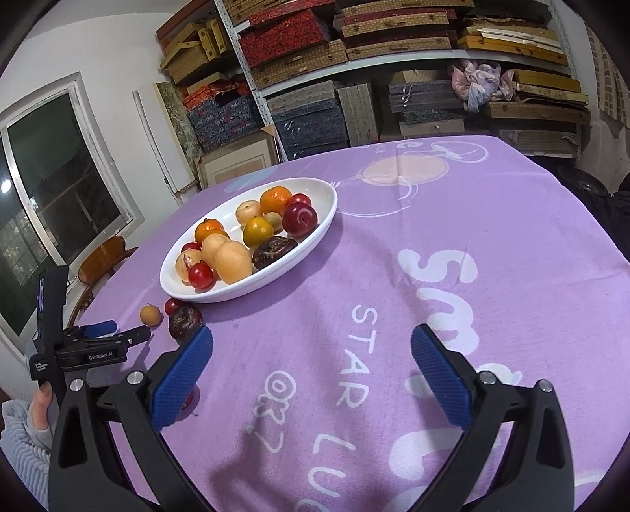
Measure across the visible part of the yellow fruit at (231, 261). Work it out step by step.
Physical size ≈ 3.7 cm
Opposite edges: (215, 269), (249, 253)
Size in pixels = √((249 - 215)² + (269 - 253)²) = 38 px
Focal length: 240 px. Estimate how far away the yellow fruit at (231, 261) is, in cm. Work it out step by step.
Distance = focal length · physical size / size in pixels = 240 · 3.7 / 38 = 23.4 cm
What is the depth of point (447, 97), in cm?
85.3
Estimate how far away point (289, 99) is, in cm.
114.1
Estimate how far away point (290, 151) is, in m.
1.350
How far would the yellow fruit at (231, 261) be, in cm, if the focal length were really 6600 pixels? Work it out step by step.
Distance = focal length · physical size / size in pixels = 6600 · 3.7 / 38 = 642.6 cm
